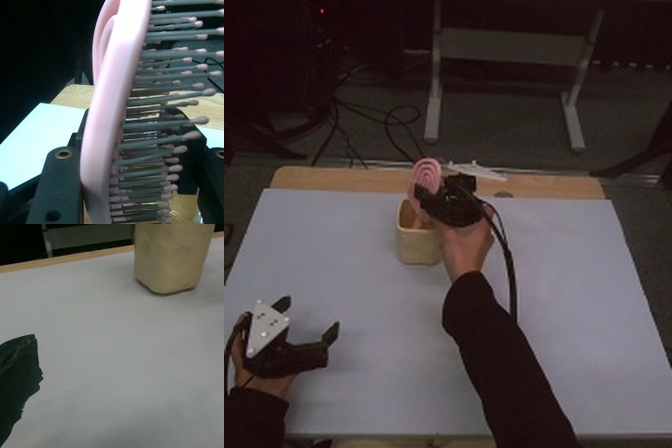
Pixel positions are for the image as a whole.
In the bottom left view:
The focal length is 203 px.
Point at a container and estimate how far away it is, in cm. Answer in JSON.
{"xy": [173, 256], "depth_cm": 24.8}
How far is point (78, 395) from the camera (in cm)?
16.8
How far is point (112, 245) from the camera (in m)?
1.733
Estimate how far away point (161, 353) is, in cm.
20.5
